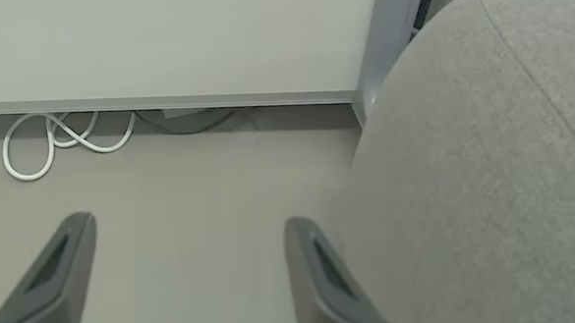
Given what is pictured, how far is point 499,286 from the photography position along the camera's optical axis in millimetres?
199

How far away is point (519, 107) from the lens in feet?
0.772

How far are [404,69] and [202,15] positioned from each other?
1.036 ft

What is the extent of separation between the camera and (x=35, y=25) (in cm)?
55.4

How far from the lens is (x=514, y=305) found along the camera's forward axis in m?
0.190

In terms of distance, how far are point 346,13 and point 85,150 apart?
40.1 centimetres

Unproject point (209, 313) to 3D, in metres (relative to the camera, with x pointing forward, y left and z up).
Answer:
(0.493, 0.081, -0.162)

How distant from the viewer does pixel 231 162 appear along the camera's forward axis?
2.227 ft

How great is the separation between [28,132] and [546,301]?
0.710 metres

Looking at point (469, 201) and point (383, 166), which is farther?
point (383, 166)

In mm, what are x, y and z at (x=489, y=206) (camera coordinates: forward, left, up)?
(221, -84, -20)

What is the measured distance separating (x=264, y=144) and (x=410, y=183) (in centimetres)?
43.6

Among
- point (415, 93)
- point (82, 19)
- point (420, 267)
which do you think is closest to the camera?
point (420, 267)

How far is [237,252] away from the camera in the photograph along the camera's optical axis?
1.832 feet

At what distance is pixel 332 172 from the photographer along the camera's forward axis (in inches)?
26.81

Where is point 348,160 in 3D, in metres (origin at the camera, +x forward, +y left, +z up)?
(0.704, -0.082, 0.001)

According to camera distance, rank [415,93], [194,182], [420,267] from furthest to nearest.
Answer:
[194,182]
[415,93]
[420,267]

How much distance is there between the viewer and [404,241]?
285mm

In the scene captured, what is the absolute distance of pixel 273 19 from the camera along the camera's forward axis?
1.978ft

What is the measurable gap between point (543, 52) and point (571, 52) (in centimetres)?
1.2

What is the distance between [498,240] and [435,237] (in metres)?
0.043

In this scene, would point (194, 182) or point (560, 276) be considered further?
point (194, 182)
